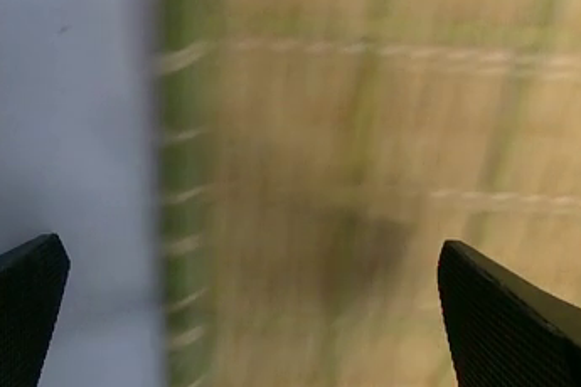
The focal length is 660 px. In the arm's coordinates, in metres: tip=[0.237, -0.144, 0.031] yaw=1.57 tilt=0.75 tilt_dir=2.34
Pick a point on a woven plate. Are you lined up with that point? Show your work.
Woven plate: at (490, 4)
Spot straight below the gripper: (214, 221)
Gap right in the picture ≈ 0.050 m
Gap up in the picture ≈ 0.053 m
Picture right, in the arm's axes = (cos(yaw), sin(yaw)) = (cos(1.57), sin(1.57)) = (0.001, 1.000)
Picture up, in the arm's axes = (-sin(yaw), cos(yaw)) = (-1.000, 0.001)
Move = gap right × picture right + gap up × picture up = 0.050 × (0.001, 1.000) + 0.053 × (-1.000, 0.001) = (-0.053, 0.050) m
Target = tip + move = (0.237, -0.144) + (-0.053, 0.050) = (0.184, -0.094) m
Length of the move = √((-0.053)² + 0.050²) = 0.073 m
Lined up (within 0.02 m)? 0.073 ≥ 0.02, so no
